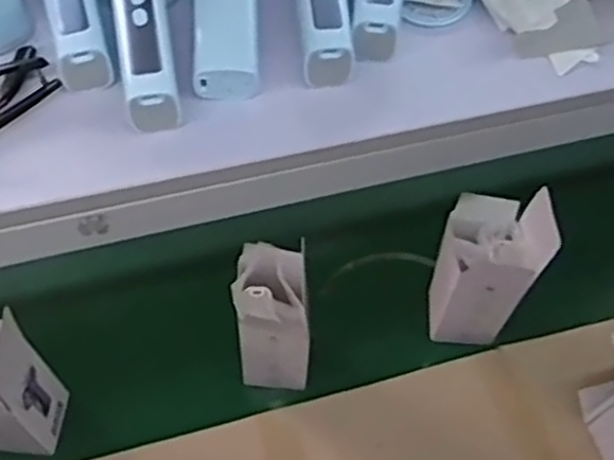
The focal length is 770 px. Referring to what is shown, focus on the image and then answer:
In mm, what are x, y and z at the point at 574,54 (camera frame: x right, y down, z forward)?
(178, -117, 510)

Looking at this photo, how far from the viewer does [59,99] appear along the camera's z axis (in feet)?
1.577

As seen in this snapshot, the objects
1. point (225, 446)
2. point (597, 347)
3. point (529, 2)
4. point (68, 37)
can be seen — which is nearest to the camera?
point (68, 37)

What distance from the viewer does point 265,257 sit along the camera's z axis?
0.743 metres

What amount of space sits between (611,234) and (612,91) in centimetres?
50.5

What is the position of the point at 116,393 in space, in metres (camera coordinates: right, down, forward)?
(-0.209, 0.180, 0.849)

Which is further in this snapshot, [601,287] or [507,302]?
[601,287]

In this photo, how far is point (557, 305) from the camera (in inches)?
37.89

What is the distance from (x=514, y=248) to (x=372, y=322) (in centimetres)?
22.5

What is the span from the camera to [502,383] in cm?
86.3

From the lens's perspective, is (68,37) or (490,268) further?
(490,268)

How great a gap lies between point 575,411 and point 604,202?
28.6cm

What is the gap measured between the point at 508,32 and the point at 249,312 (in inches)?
13.71

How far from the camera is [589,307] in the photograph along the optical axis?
3.129 feet

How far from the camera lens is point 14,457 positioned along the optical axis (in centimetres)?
82.1

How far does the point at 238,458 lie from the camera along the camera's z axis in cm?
80.0

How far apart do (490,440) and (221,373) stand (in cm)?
30.6

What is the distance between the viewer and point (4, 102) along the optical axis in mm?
477

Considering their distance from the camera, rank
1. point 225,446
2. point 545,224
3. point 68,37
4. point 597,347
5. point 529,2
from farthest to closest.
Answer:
1. point 597,347
2. point 225,446
3. point 545,224
4. point 529,2
5. point 68,37

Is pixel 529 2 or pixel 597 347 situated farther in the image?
pixel 597 347

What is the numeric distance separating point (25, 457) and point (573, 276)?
0.674 meters

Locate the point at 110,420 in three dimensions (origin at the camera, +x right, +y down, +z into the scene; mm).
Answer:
(-213, 207, 841)

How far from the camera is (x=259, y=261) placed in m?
0.747
